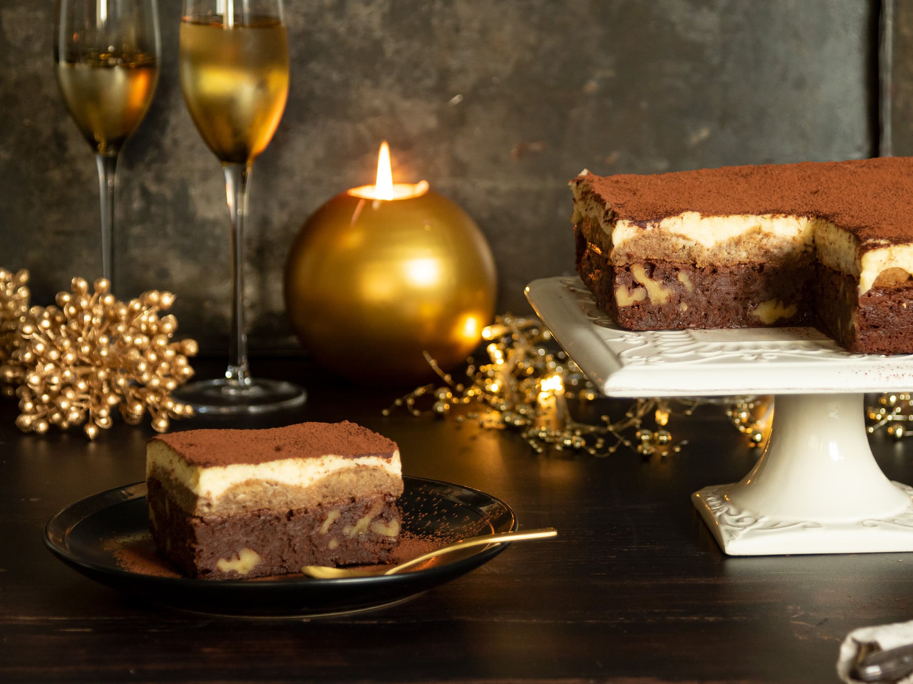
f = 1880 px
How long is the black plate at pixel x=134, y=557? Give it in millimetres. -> 189
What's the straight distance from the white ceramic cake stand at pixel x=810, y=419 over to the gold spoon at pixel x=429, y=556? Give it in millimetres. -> 216
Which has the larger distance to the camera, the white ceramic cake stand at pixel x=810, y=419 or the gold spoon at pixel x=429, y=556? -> white ceramic cake stand
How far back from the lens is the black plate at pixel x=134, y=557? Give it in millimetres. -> 807
